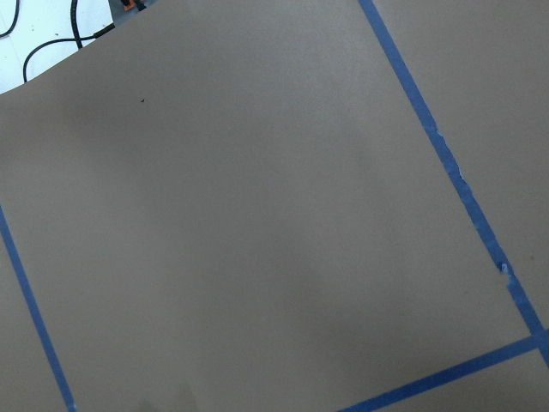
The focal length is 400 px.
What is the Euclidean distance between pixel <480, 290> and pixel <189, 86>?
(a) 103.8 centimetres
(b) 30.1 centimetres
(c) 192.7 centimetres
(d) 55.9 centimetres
b
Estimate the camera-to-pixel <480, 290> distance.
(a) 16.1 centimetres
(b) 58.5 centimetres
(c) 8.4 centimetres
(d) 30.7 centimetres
d
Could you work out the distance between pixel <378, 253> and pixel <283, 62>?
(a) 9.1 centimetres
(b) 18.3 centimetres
b
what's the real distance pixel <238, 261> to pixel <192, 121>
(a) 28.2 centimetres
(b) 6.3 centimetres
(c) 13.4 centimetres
c
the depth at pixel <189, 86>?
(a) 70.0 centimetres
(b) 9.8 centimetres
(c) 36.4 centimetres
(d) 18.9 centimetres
c
